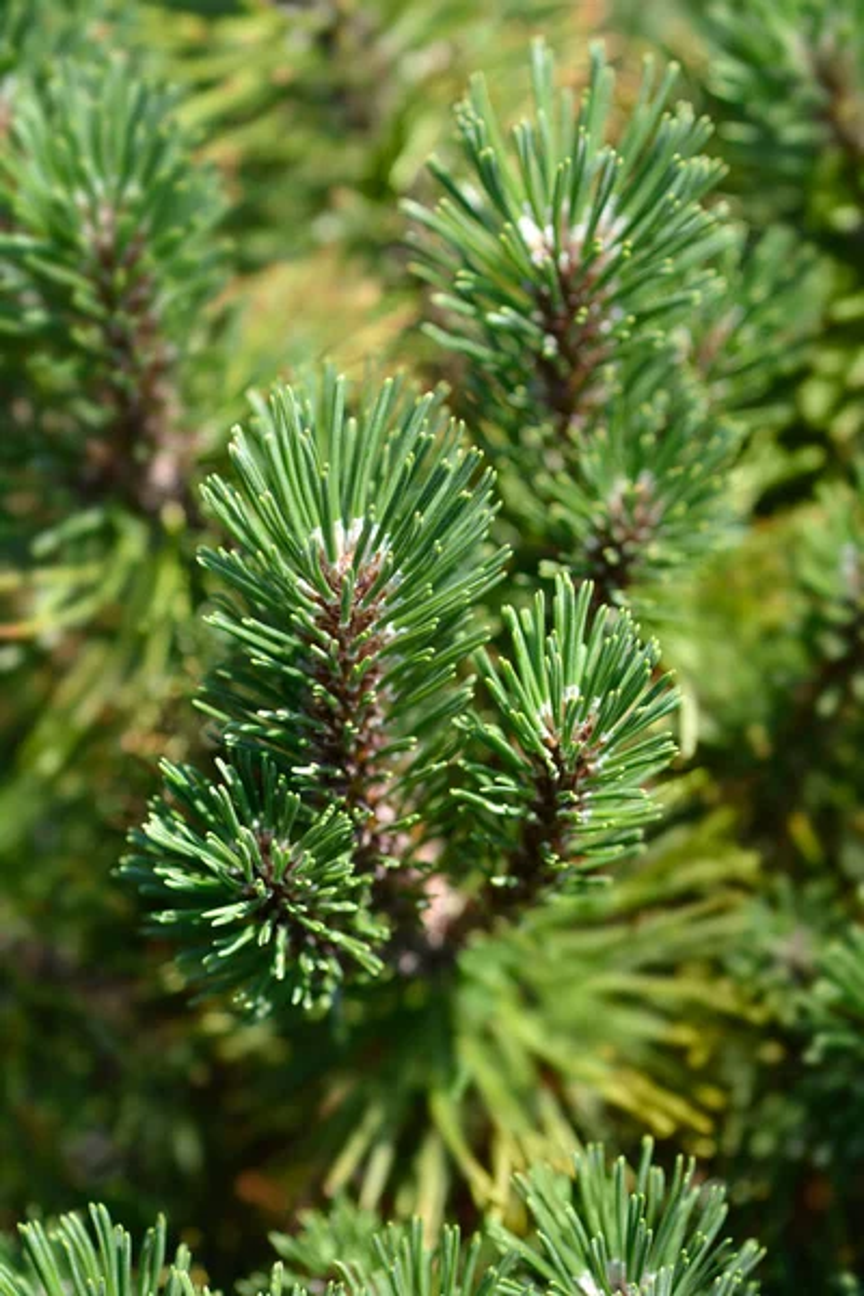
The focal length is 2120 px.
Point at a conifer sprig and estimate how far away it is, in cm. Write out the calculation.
Position in the image: (351, 597)
Edge pixels: (342, 381), (359, 865)
Size in pixels = sqrt((359 - 342)^2 + (865 - 381)^2) = 484 px
Actual size ≈ 9.5 cm
Depth = focal length * actual size / size in pixels = 2120 * 9.5 / 484 = 41.6 cm
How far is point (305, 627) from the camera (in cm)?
41.2
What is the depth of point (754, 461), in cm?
53.6
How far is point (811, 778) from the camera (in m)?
0.540
